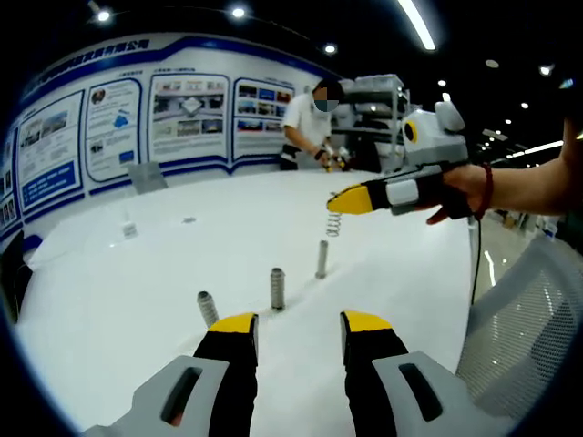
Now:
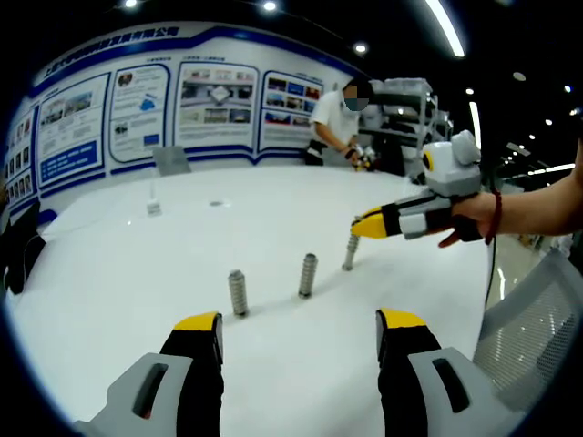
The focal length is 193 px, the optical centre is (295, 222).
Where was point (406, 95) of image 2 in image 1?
[377, 92]
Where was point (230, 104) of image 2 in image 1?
[202, 114]
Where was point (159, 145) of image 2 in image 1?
[135, 161]
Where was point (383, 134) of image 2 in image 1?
[357, 132]
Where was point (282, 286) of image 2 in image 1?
[256, 300]
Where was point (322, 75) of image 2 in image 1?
[292, 78]
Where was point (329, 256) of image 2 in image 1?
[299, 267]
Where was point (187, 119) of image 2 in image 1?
[160, 133]
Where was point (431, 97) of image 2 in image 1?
[403, 92]
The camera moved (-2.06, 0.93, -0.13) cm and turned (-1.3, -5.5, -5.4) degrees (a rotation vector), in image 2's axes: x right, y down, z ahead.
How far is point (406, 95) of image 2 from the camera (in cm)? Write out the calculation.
Same point in image 1: (377, 92)
Lens distortion: too large to triangulate
Depth ~ 171.1 cm
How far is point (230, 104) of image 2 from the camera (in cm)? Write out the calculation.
Same point in image 1: (202, 114)
Lens distortion: too large to triangulate
Depth ~ 181.8 cm
